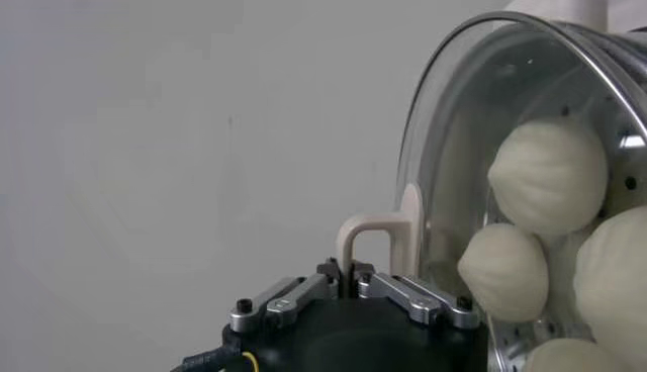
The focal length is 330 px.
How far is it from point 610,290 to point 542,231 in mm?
81

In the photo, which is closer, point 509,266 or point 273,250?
point 509,266

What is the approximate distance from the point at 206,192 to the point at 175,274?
14.2 cm

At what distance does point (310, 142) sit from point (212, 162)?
0.508ft

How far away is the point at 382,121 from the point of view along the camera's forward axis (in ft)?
1.66

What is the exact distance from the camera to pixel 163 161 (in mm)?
515

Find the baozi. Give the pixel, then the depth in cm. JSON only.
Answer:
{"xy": [546, 175], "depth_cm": 19.7}

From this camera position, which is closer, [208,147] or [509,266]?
[509,266]

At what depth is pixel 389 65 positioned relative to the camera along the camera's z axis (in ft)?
1.63

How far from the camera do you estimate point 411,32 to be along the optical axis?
49.1 cm

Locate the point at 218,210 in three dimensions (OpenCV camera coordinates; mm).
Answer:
(-168, 34, 518)

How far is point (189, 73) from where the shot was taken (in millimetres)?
503

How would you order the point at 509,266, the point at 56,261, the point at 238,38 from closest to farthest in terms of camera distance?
the point at 509,266 < the point at 238,38 < the point at 56,261

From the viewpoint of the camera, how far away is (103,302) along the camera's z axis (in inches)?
21.03

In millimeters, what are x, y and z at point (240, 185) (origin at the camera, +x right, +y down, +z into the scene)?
(-134, -6, 514)

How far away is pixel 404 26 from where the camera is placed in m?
0.49

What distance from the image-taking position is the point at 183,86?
0.51m

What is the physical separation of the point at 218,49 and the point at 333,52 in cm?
17.2
